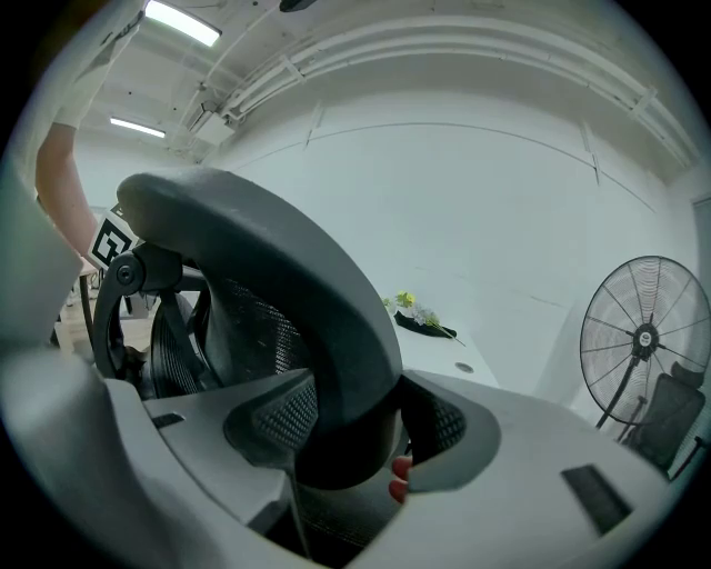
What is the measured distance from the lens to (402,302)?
1.044 meters

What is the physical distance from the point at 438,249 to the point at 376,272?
46.8cm

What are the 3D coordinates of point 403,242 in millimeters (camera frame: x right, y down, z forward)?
(365, -300, 1146)

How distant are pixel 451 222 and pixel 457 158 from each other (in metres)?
0.532

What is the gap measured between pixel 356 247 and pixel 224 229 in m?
1.265

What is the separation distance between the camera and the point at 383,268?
1.210m

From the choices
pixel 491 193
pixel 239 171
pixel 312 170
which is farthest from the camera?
pixel 239 171

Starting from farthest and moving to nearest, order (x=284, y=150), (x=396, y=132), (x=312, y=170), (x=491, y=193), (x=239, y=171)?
(x=239, y=171)
(x=284, y=150)
(x=312, y=170)
(x=396, y=132)
(x=491, y=193)

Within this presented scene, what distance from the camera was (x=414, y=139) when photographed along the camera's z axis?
1.076 meters

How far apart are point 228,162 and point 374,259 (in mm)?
3743

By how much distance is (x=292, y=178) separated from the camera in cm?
162.8

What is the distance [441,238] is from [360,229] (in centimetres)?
60.7

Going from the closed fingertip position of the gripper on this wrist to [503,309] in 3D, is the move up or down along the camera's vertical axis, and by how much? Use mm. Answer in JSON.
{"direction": "down", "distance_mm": 105}

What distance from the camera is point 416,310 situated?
98.7cm

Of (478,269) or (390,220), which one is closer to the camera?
(478,269)

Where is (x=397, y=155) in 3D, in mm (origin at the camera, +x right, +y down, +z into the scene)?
(364, -1058, 1144)

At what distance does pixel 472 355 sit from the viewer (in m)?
0.693

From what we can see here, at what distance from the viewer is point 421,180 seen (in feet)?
3.528

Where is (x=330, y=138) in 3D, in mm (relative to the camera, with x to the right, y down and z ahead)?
(-229, -1535, 1423)

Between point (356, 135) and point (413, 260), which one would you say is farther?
point (356, 135)

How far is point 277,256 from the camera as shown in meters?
0.079

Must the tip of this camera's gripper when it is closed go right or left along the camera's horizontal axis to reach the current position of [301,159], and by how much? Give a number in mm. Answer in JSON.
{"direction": "left", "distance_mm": 560}

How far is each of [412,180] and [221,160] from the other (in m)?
4.288

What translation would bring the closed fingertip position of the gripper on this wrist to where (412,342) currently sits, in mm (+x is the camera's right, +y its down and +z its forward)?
(292, 220, 640)

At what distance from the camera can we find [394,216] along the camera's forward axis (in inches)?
45.97

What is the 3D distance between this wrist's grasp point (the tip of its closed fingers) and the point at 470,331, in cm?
119.5

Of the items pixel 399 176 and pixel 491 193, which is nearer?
pixel 491 193
